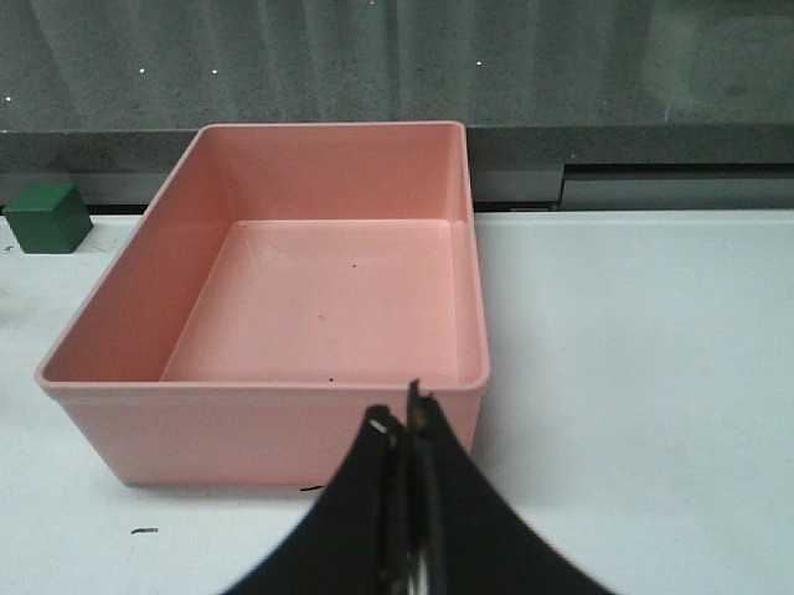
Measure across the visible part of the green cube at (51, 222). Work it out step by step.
Physical size ≈ 7.3 cm
Edge pixels: (31, 185), (67, 251)
Size in the image = √((67 - 31)² + (251 - 185)²) = 75 px
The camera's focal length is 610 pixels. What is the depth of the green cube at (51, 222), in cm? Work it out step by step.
Distance from the camera = focal length × physical size / size in the image = 610 × 7.3 / 75 = 59.4 cm
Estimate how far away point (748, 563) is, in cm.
33.2
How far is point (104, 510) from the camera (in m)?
0.37
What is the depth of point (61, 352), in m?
0.34
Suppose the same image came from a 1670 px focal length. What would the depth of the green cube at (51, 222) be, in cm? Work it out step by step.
Distance from the camera = focal length × physical size / size in the image = 1670 × 7.3 / 75 = 162.5 cm
